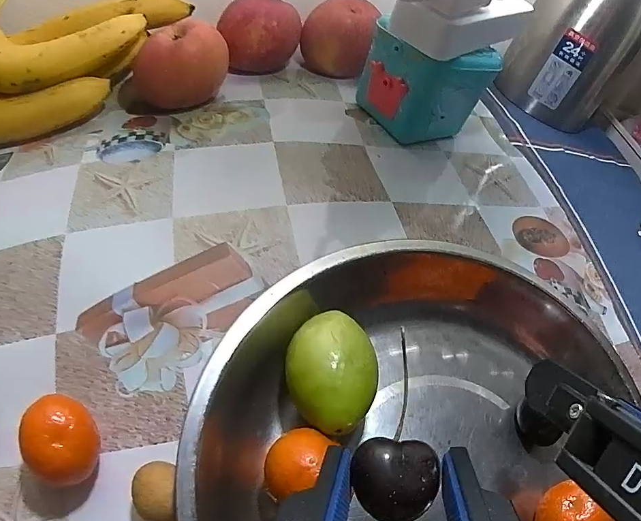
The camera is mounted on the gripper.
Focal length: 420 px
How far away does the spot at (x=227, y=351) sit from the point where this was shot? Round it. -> 0.16 meters.
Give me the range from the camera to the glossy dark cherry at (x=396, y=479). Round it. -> 0.10 meters.
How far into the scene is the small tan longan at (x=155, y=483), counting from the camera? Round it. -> 0.13 meters.
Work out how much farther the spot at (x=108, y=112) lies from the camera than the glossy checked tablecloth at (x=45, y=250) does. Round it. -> 0.08 meters.
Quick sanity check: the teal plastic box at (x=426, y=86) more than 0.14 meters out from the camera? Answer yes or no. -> Yes.
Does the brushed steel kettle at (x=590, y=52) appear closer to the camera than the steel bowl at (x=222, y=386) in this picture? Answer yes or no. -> No.
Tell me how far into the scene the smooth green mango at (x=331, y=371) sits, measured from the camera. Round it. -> 0.16 meters.
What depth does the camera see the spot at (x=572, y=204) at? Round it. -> 0.32 meters.
